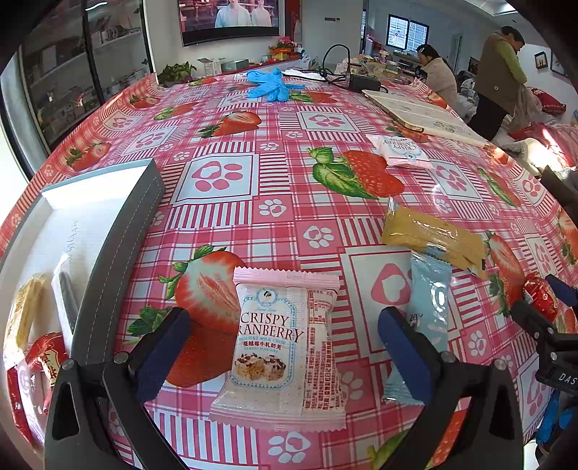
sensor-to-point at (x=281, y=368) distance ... 7.8 centimeters
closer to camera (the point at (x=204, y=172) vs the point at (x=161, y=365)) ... the point at (x=161, y=365)
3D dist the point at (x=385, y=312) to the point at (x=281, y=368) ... 5.7 centimeters
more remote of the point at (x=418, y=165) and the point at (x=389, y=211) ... the point at (x=418, y=165)
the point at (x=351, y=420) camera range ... 7.9 centimeters
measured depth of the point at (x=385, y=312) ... 9.8 centimeters
